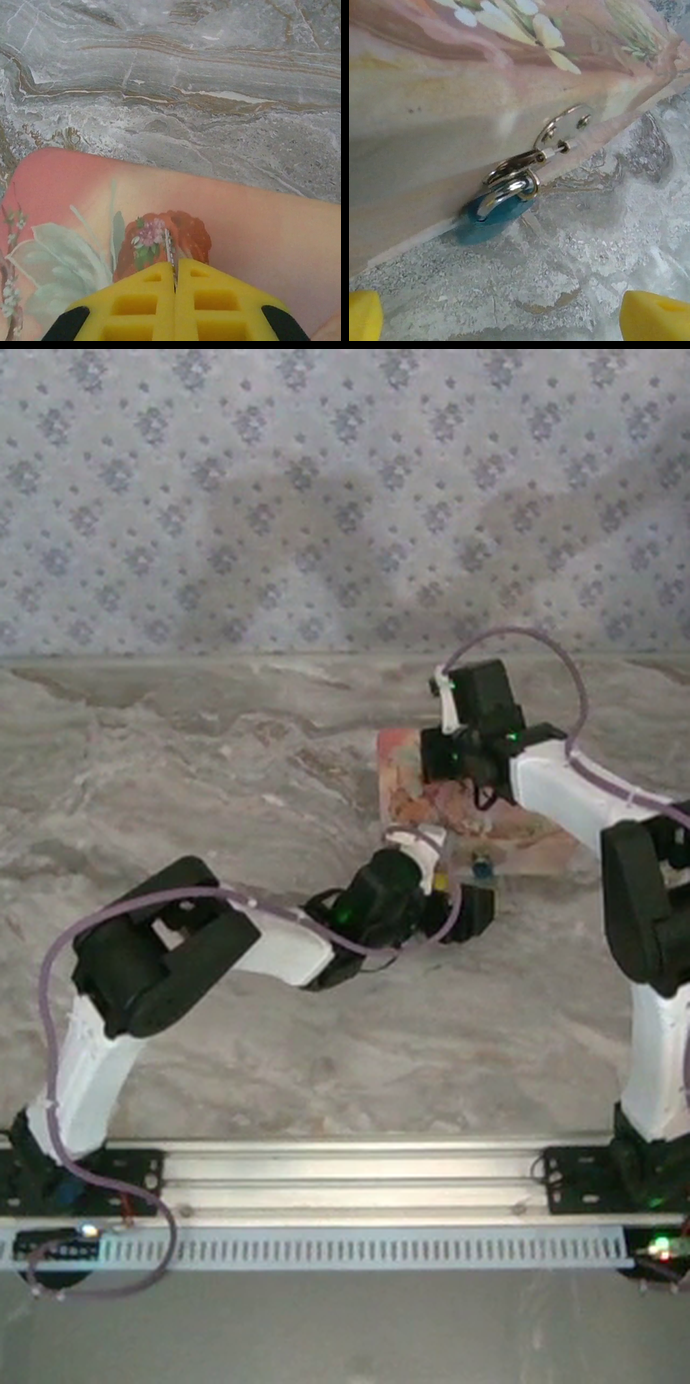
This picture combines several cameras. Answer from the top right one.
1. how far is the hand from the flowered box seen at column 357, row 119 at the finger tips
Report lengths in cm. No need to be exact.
approx. 7 cm
